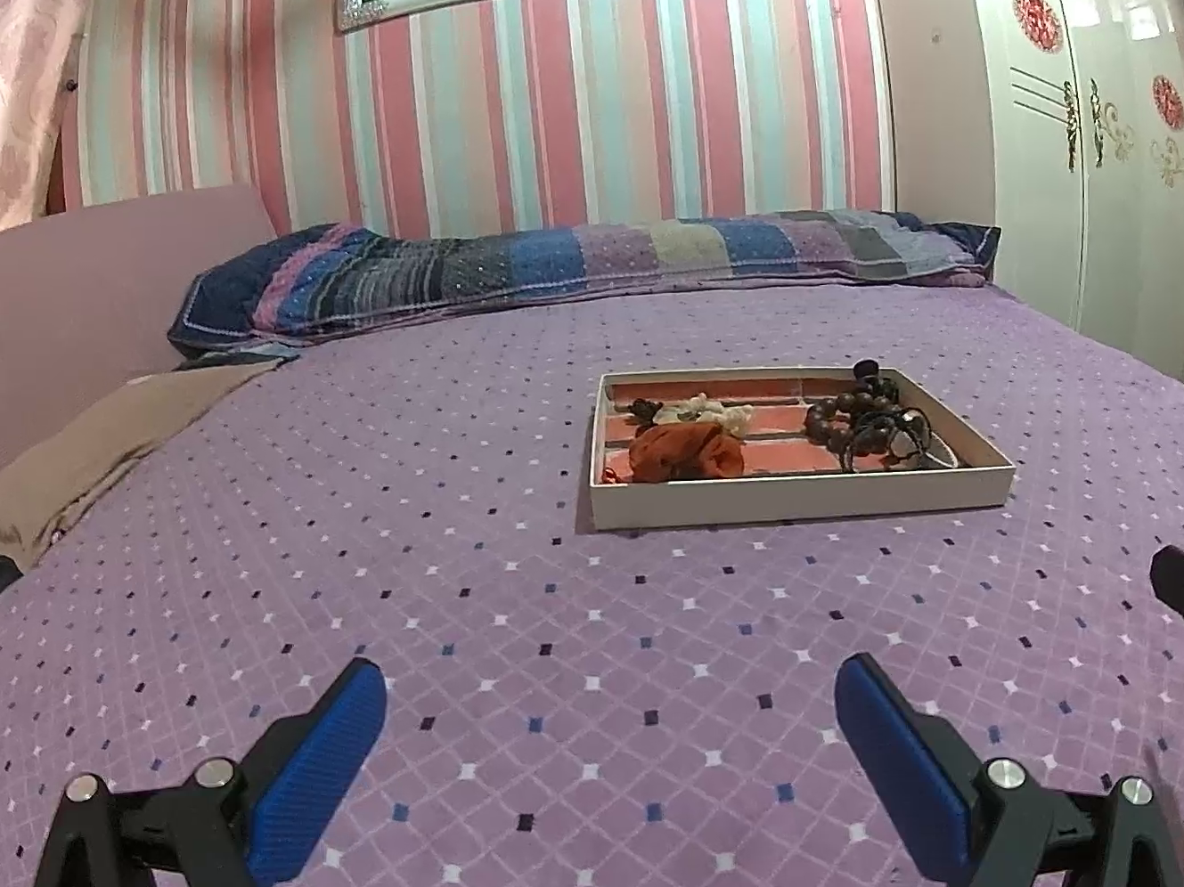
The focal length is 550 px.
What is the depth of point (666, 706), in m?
0.242
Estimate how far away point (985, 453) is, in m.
0.383
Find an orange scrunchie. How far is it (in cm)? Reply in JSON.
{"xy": [667, 453], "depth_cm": 35.1}
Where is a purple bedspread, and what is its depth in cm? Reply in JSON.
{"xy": [385, 497], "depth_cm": 44.5}
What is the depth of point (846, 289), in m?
1.106
